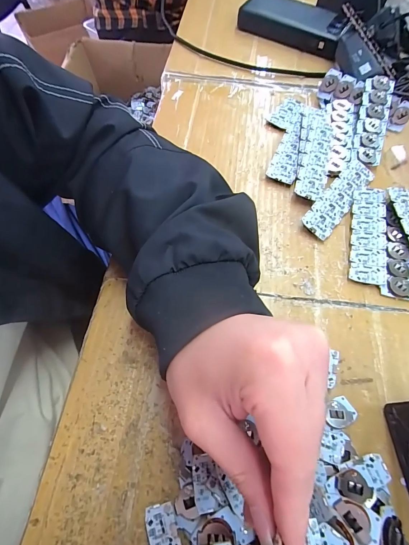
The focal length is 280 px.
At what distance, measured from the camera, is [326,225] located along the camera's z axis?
0.27m

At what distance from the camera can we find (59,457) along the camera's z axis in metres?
0.19

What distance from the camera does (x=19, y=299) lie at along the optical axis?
0.25m

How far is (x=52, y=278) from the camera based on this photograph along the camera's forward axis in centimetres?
28.3

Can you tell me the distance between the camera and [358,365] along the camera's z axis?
0.21 m

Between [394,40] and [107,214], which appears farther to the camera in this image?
[394,40]

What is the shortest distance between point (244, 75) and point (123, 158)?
268 millimetres

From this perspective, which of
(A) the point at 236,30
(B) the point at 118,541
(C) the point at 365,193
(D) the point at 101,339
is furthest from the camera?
(A) the point at 236,30

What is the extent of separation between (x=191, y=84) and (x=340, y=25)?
221 mm

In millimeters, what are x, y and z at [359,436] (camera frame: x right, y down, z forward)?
(107, 113, 191)

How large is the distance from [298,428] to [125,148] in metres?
0.21

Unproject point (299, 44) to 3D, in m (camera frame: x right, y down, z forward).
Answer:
(0.136, -0.326, 0.412)

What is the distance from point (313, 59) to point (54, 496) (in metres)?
0.55

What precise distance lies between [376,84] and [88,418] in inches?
17.05

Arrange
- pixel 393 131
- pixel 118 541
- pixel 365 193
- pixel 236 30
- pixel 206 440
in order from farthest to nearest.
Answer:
pixel 236 30 → pixel 393 131 → pixel 365 193 → pixel 118 541 → pixel 206 440

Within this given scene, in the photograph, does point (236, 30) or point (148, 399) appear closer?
point (148, 399)

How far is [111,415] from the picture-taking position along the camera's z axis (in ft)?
0.65

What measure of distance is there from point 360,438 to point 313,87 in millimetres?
403

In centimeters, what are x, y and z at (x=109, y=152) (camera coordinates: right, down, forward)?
(-7.3, -9.2, 22.1)

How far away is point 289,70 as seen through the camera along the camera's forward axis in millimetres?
381

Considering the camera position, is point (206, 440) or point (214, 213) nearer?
point (206, 440)

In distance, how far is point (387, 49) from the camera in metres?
0.36

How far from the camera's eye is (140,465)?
186mm
